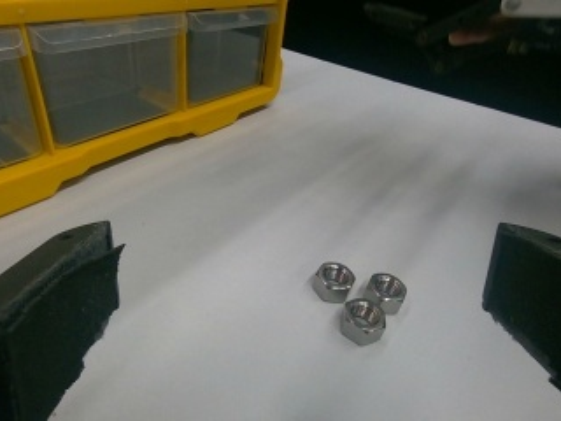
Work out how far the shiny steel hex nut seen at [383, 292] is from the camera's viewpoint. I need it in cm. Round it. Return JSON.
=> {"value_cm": 21}
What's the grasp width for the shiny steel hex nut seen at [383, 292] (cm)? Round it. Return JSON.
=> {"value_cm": 2}
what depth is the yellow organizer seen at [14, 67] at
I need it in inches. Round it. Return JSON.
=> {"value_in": 9}
